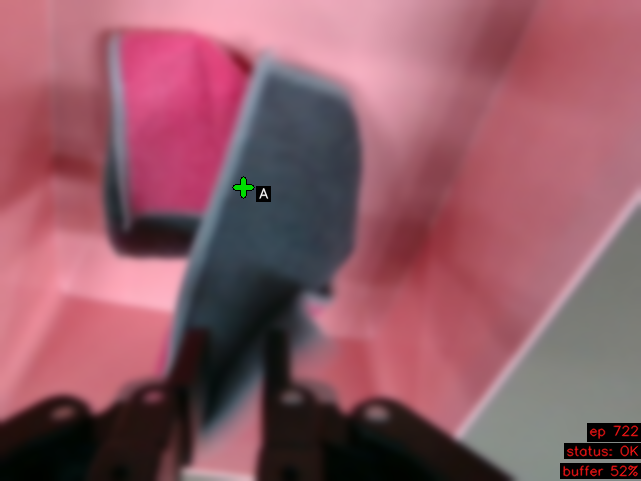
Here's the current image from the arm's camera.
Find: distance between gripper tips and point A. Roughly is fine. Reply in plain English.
The distance separating point A from the fingertips is 61 mm.
